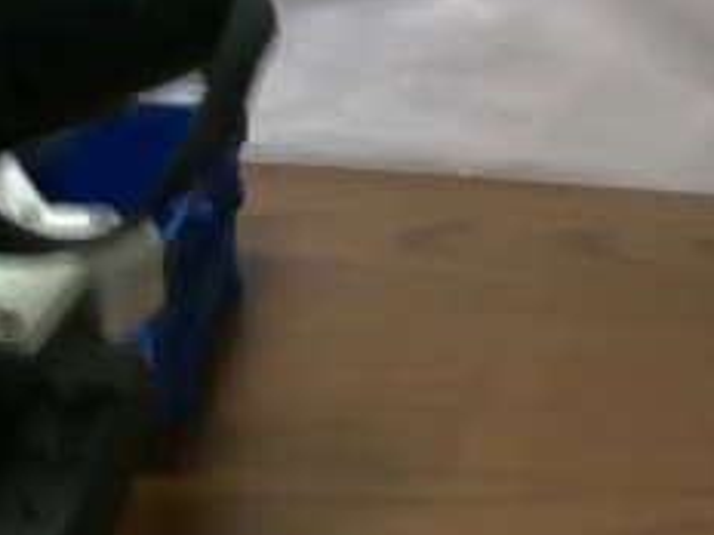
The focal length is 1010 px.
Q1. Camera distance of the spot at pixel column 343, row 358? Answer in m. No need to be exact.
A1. 0.43 meters

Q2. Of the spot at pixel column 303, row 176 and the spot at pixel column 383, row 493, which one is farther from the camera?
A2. The spot at pixel column 303, row 176

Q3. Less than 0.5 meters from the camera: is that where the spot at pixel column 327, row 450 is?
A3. Yes

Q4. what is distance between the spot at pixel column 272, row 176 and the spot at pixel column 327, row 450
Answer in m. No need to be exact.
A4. 0.25 meters

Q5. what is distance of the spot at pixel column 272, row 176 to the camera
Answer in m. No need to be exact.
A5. 0.59 meters

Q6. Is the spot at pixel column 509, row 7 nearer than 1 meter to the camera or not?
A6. Yes

